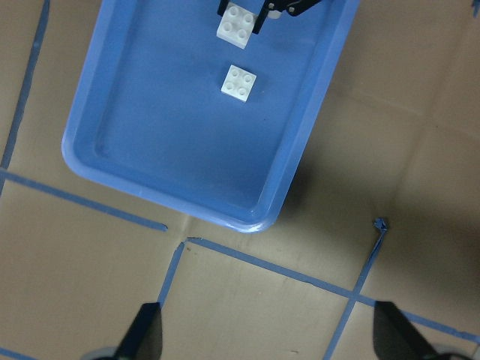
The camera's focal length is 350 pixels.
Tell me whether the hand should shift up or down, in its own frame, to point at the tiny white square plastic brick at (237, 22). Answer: up
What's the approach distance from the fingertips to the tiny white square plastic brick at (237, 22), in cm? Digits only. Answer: 24
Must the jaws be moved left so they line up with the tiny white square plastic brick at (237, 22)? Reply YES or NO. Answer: YES
